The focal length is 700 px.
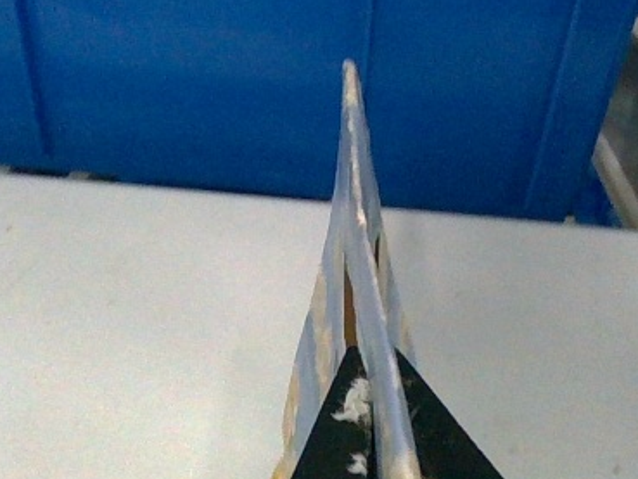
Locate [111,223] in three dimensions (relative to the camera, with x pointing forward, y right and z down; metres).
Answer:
(0.334, -0.100, -0.008)

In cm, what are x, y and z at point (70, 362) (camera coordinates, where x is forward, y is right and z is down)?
(27.5, -9.9, 4.9)

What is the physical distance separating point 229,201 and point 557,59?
178 mm

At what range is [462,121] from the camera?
0.373 metres

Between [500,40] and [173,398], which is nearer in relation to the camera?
[173,398]

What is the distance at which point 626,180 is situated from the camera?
1.690 ft

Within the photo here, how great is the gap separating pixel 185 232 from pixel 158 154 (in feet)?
0.318

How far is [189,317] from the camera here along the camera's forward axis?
0.293 m

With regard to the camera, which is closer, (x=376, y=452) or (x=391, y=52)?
(x=376, y=452)

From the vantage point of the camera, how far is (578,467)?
9.78 inches

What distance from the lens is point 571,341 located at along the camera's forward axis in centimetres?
28.9

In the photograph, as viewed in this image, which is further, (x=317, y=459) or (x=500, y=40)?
(x=500, y=40)

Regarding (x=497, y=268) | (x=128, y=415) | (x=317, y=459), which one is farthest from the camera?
(x=497, y=268)

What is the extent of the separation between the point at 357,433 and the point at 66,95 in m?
0.364

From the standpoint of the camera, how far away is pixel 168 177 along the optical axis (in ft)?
1.367

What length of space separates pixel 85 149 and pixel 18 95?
0.157ft

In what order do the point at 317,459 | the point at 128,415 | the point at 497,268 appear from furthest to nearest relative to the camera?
the point at 497,268, the point at 128,415, the point at 317,459

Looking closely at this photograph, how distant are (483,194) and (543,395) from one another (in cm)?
15.2

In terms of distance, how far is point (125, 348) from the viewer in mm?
281

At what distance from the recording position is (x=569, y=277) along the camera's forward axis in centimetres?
31.3

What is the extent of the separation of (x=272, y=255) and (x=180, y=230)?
0.155ft

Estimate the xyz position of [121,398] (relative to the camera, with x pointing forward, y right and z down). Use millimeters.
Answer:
(263, -74, 60)

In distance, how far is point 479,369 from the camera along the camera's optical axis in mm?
278
